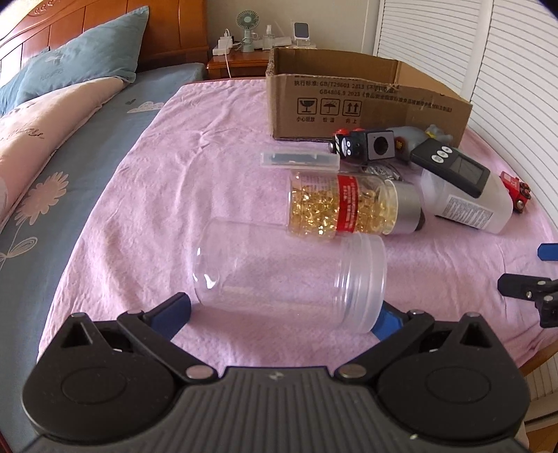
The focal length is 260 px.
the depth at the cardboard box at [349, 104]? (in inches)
Approximately 9.5 inches
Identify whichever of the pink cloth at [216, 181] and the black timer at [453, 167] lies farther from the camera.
The pink cloth
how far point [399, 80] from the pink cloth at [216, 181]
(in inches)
Approximately 16.9 inches
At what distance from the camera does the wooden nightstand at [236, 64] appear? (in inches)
Approximately 31.9 inches
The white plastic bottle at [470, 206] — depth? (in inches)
Approximately 6.9 inches
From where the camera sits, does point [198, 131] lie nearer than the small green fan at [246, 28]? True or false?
True
